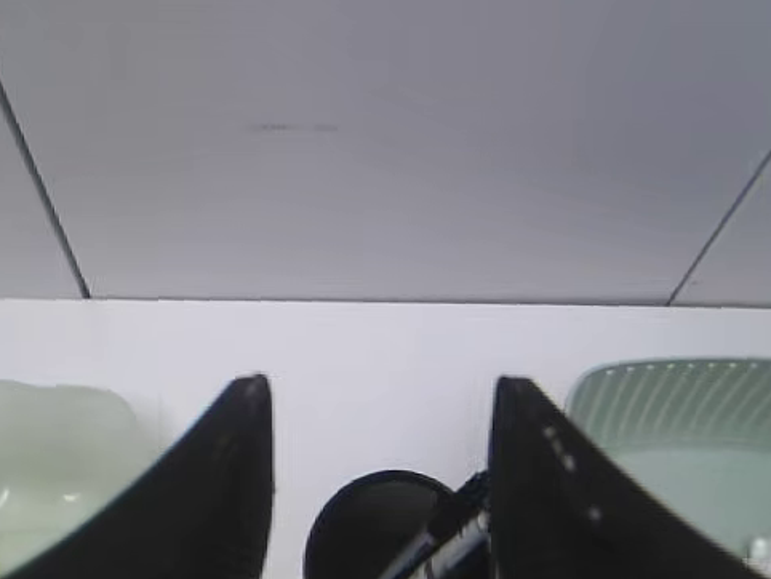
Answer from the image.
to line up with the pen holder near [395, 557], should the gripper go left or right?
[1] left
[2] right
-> 2
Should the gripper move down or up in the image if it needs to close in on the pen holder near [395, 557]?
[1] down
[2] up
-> 1
